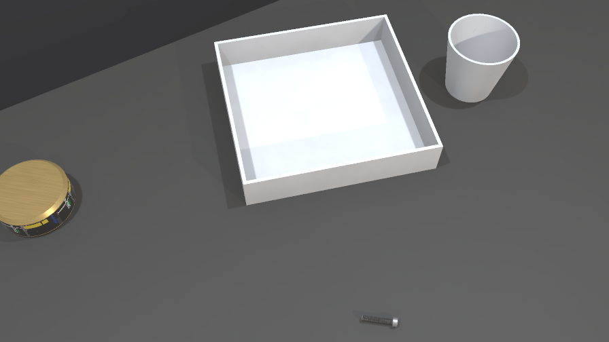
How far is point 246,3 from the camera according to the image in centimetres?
108.5

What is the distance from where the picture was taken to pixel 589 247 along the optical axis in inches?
26.72

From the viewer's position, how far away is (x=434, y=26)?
864 mm

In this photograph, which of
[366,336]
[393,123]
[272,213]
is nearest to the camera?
[366,336]

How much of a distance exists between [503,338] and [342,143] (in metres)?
0.286

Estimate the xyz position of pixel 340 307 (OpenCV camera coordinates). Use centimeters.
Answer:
(3.8, 14.2, 64.1)

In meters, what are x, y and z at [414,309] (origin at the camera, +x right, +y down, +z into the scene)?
(0.114, 0.144, 0.639)

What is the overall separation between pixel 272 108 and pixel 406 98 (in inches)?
6.73

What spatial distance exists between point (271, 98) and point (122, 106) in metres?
0.191

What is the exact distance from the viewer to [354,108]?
780 mm

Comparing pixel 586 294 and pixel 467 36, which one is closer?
pixel 586 294

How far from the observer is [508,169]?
0.734 m

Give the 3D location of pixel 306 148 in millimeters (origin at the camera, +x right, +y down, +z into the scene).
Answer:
(2, -27, 746)

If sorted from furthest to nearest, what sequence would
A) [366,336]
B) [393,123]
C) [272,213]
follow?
[393,123] > [272,213] > [366,336]

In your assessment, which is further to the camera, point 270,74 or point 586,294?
point 270,74

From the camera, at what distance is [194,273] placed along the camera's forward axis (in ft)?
2.168

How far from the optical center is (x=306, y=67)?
2.681 ft

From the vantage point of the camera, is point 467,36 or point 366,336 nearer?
point 366,336

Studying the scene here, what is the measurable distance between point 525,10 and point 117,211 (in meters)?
0.624

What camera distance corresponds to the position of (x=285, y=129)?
762 millimetres

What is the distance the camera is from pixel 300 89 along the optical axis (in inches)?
31.35

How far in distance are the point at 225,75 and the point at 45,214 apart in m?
0.287

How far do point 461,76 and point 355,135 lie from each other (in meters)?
0.148
